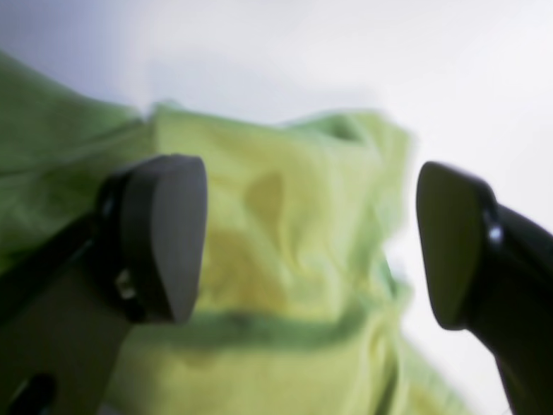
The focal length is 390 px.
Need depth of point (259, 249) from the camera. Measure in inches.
9.7 inches
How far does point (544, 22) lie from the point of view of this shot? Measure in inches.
11.0 inches
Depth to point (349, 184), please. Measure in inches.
10.3 inches
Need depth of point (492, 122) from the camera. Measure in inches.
10.9 inches
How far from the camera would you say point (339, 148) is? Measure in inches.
10.3 inches
